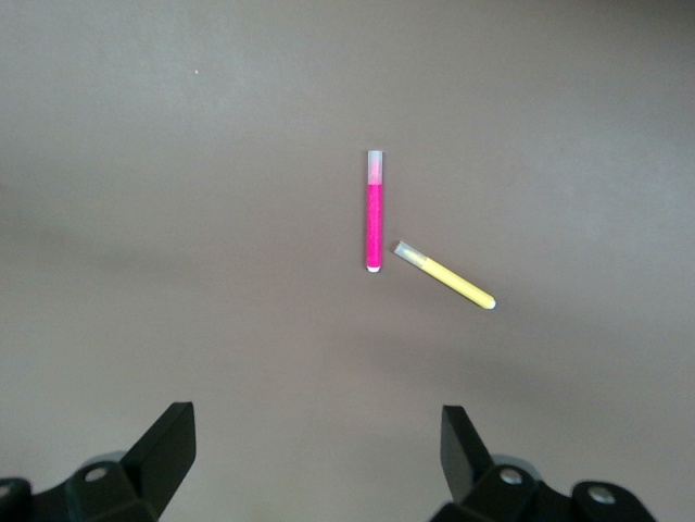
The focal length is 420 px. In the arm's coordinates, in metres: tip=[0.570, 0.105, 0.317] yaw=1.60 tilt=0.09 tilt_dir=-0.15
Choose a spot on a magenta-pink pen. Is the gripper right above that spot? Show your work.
Magenta-pink pen: pixel (375, 158)
Going straight down, the gripper lands at: (342, 258)
Offset right in the picture: about 0.037 m
Offset up in the picture: about 0.111 m
Picture right, in the arm's axes = (cos(yaw), sin(yaw)) = (cos(1.60), sin(1.60)) = (-0.029, 1.000)
Picture up, in the arm's axes = (-sin(yaw), cos(yaw)) = (-1.000, -0.029)
Move = offset right * picture right + offset up * picture up = 0.037 * (-0.029, 1.000) + 0.111 * (-1.000, -0.029) = (-0.112, 0.034) m
New position = tip + move = (0.570, 0.105) + (-0.112, 0.034) = (0.458, 0.139) m
Distance to move = sqrt((-0.112)^2 + 0.034^2) = 0.117 m
Lined up (within 0.02 m)? 0.117 >= 0.02, so no
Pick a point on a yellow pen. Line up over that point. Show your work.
Yellow pen: pixel (428, 265)
Going straight down, the gripper lands at: (342, 258)
Offset right in the picture: about 0.097 m
Offset up in the picture: about -0.007 m
Picture right, in the arm's axes = (cos(yaw), sin(yaw)) = (cos(1.60), sin(1.60)) = (-0.029, 1.000)
Picture up, in the arm's axes = (-sin(yaw), cos(yaw)) = (-1.000, -0.029)
Move = offset right * picture right + offset up * picture up = 0.097 * (-0.029, 1.000) + (-0.007) * (-1.000, -0.029) = (0.004, 0.097) m
New position = tip + move = (0.570, 0.105) + (0.004, 0.097) = (0.574, 0.202) m
Distance to move = sqrt(0.004^2 + 0.097^2) = 0.097 m
Lined up already (within 0.02 m)? 0.097 >= 0.02, so no
